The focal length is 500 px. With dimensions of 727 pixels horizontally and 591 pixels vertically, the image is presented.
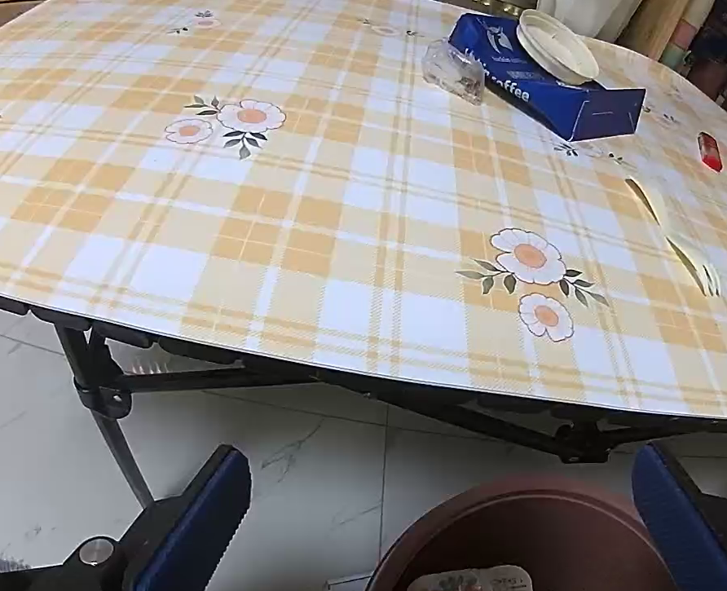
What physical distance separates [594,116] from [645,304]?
0.598ft

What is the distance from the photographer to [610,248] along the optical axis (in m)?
0.254

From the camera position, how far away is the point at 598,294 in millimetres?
225

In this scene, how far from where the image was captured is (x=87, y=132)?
239 millimetres

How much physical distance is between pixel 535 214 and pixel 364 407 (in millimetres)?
523

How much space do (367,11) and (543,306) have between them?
0.403 meters

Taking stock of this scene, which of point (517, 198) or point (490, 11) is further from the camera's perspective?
point (490, 11)

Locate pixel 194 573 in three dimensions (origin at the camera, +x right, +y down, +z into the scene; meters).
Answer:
(-0.034, 0.051, 0.080)

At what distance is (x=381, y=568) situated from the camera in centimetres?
26.6

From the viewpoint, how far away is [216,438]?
25.64 inches

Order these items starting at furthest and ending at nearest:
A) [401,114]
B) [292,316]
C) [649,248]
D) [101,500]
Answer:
[101,500] > [401,114] > [649,248] > [292,316]

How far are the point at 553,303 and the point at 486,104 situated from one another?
0.654 feet

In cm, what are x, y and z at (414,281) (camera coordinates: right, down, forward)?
(2.1, -0.6, 20.6)

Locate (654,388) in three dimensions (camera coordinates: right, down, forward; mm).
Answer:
(126, 41, 190)

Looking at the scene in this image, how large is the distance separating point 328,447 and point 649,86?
0.663 m

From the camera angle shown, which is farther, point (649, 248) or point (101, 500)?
point (101, 500)

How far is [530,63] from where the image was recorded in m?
0.395

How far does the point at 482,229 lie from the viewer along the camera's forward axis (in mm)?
239

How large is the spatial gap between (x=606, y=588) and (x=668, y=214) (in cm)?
31.1

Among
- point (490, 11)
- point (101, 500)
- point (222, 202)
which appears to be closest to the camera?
point (222, 202)

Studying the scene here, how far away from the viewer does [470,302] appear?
204 mm

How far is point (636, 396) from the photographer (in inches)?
7.27
